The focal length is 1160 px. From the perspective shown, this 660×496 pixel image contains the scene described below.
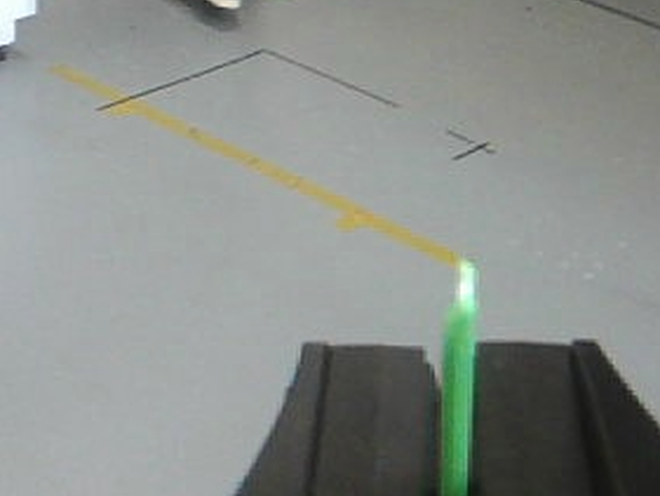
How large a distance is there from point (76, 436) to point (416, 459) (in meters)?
1.61

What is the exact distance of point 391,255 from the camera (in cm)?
214.0

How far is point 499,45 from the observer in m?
3.10

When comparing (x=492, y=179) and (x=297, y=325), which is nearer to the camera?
(x=297, y=325)

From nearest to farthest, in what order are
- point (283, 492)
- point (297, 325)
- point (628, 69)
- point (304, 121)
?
point (283, 492)
point (297, 325)
point (304, 121)
point (628, 69)

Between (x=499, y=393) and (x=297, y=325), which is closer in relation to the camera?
(x=499, y=393)

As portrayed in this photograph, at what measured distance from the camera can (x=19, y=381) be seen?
1748mm

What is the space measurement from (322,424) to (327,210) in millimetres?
2150

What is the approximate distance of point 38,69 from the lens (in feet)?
8.70

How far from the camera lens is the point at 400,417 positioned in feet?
0.36

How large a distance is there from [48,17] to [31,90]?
0.42 metres

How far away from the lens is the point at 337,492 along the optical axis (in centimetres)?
9.8

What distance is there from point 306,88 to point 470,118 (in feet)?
1.29

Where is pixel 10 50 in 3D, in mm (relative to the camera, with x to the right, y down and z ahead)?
(-727, -455, 2714)

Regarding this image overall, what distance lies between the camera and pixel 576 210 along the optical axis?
2364mm

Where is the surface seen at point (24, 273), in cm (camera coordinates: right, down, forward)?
(-49.4, 3.7, 197.4)

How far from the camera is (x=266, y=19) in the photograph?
3058 millimetres

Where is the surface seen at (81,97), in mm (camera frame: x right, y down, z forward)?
(-534, -327, 2547)

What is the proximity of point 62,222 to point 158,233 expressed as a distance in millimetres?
167

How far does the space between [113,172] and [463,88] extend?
95.2cm

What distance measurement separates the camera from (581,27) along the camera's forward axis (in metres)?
3.31

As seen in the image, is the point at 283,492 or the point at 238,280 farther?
the point at 238,280

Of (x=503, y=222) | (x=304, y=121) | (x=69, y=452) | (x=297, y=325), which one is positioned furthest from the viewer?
(x=304, y=121)
